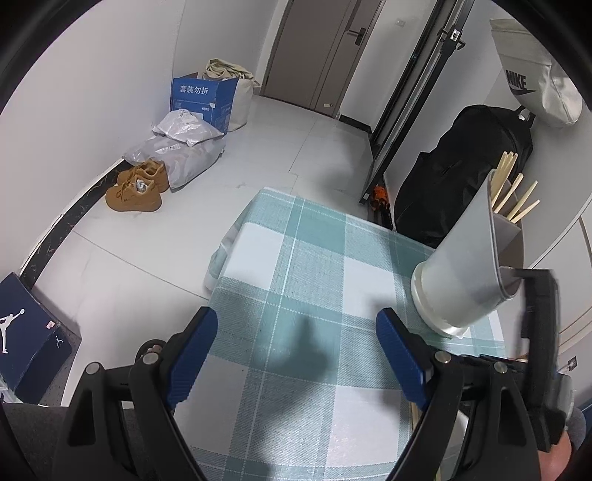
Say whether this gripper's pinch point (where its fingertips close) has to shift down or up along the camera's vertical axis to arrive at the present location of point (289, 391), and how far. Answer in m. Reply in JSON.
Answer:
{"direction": "down", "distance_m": 0.073}

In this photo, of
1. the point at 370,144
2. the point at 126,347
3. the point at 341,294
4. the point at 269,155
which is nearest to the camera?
the point at 341,294

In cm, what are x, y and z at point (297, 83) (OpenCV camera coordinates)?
(2.5, -172.3, 185.4)

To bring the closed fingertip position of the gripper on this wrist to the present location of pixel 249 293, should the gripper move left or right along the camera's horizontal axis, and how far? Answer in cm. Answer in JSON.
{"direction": "left", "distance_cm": 4.0}

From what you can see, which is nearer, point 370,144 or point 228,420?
point 228,420

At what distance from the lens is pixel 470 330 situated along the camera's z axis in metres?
0.246

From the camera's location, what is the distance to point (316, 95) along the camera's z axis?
6.320 feet

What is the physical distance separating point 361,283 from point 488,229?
0.147m

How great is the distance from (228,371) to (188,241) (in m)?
0.644

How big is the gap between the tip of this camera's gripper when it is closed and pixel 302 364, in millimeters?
69

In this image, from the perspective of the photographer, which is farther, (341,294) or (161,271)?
(161,271)

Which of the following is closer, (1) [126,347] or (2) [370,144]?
(1) [126,347]

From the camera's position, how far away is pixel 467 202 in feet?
1.201

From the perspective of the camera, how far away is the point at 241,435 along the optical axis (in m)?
0.121

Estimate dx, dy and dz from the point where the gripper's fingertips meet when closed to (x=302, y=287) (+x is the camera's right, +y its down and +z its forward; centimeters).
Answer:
(0.8, -0.1, 8.7)

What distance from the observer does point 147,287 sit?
0.561 m

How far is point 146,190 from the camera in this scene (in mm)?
659

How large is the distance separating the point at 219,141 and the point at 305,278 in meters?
1.018

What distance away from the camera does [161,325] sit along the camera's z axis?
0.517 meters

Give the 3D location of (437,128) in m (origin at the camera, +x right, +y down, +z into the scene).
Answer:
(0.629, -0.549, 0.752)

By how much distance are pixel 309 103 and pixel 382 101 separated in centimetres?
75.1

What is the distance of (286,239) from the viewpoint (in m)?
0.250

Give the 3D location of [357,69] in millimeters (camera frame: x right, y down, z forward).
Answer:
(603, -1764, 1615)

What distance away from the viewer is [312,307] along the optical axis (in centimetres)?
20.7

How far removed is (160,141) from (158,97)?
0.250 metres

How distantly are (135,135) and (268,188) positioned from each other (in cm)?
94.5

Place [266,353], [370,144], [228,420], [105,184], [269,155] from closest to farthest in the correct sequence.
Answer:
[228,420], [266,353], [105,184], [269,155], [370,144]
